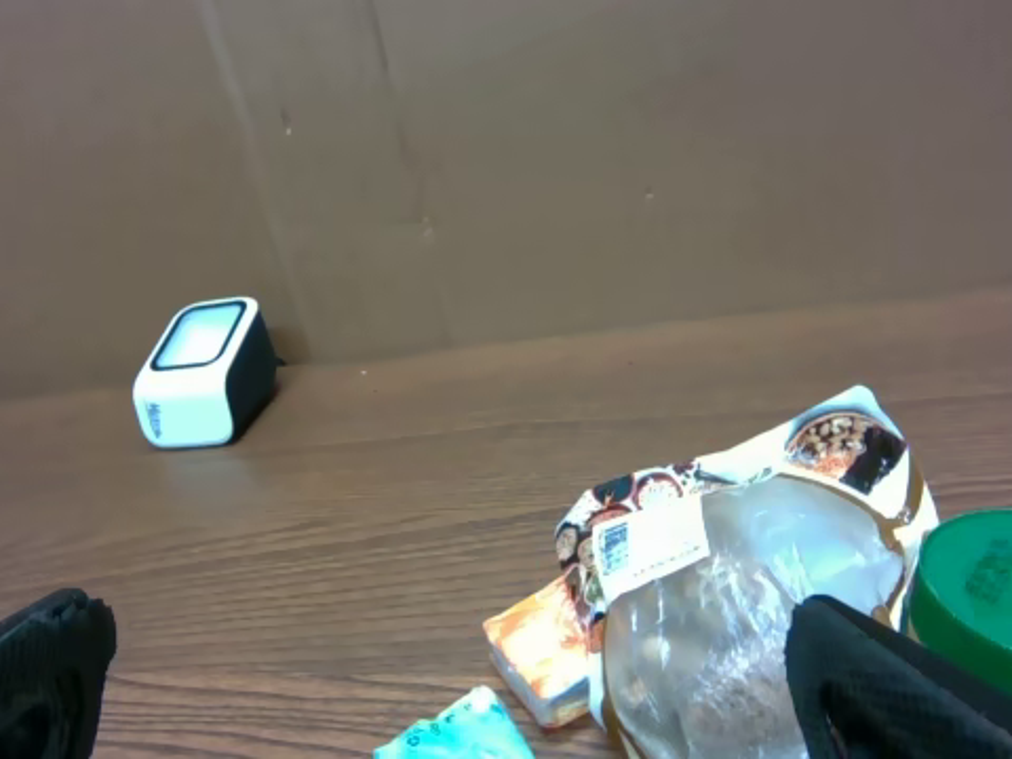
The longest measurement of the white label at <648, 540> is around 0.047 metres.
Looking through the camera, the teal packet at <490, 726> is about 0.252 metres away.
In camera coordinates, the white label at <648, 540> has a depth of 0.266 metres.
